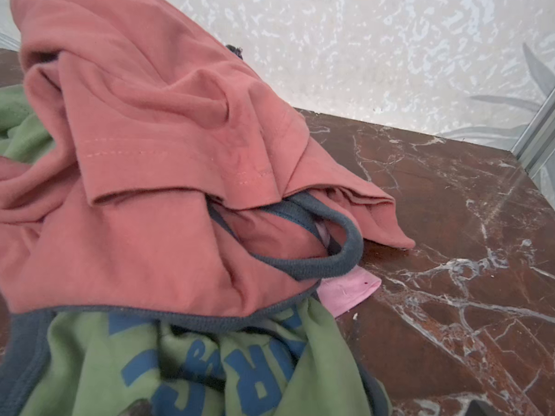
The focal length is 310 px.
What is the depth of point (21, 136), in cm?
15.6
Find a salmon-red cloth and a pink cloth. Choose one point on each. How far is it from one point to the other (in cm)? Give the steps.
Salmon-red cloth: at (90, 227), depth ≈ 12.0 cm
Pink cloth: at (342, 292), depth ≈ 22.0 cm
Difference in the image plane ≈ 11.6 cm
Depth difference = 22.0 - 12.0 = 10.0 cm
Distance = sqrt(difference in the image plane^2 + depth difference^2) = sqrt(11.6^2 + 10.0^2) = 15.3 cm
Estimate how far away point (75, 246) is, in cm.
11.8
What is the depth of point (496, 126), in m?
0.450
